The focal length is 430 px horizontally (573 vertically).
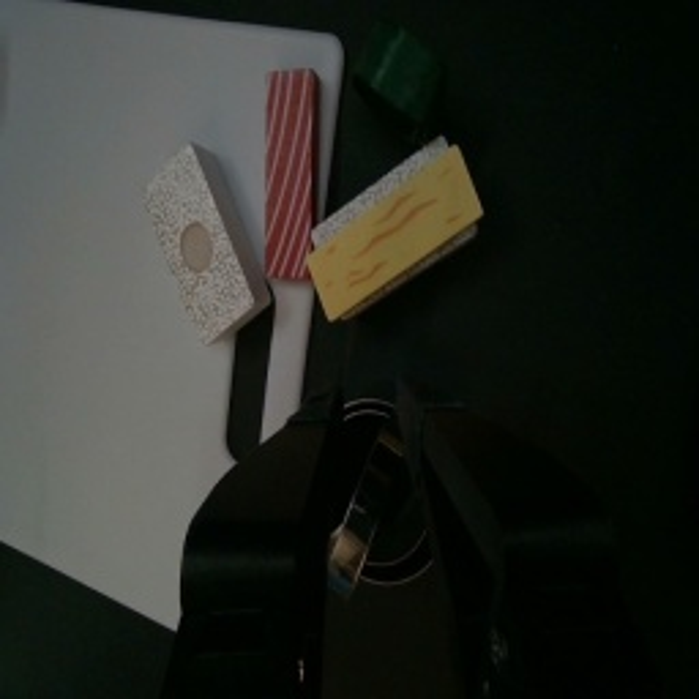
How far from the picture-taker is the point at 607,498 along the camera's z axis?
21.1cm

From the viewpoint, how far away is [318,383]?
24.9cm
